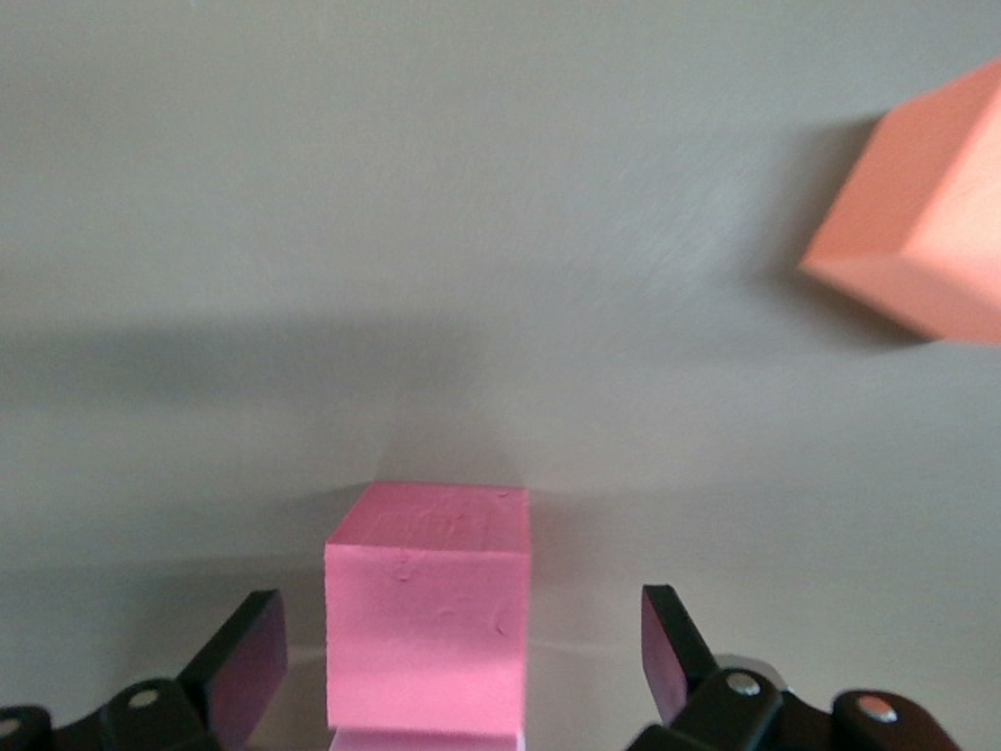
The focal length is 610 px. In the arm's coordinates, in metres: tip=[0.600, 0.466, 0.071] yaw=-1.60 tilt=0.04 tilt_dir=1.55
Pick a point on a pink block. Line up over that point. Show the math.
Pink block: pixel (429, 562)
Spot straight below the gripper: (465, 592)
Error right in the image ≈ -0.009 m
Error up in the image ≈ 0.009 m
Image right, in the arm's axes = (cos(yaw), sin(yaw)) = (cos(-1.60), sin(-1.60)) = (-0.029, -1.000)
Image up, in the arm's axes = (-sin(yaw), cos(yaw)) = (1.000, -0.029)
Move = error right × image right + error up × image up = -0.009 × (-0.029, -1.000) + 0.009 × (1.000, -0.029) = (0.009, 0.009) m
New position = tip + move = (0.600, 0.466) + (0.009, 0.009) = (0.609, 0.475) m
Length of the move = √(0.009² + 0.009²) = 0.013 m
Lined up already (within 0.02 m)? 0.013 < 0.02, so yes
